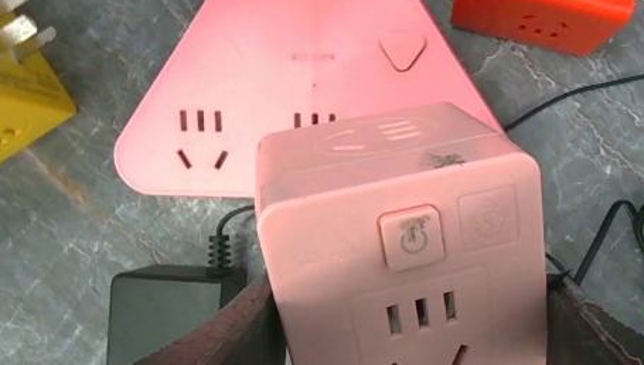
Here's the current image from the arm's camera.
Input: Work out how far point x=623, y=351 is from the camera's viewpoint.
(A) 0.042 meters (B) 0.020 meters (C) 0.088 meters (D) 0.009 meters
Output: C
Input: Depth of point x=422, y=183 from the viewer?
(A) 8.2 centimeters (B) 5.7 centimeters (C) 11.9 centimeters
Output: C
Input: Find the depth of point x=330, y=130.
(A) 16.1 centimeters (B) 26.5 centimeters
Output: A
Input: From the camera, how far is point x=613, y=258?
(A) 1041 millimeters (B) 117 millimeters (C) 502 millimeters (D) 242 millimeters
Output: D
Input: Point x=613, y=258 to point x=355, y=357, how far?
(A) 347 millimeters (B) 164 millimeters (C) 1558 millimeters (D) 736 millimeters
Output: B
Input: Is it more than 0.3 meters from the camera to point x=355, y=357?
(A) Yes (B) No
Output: B
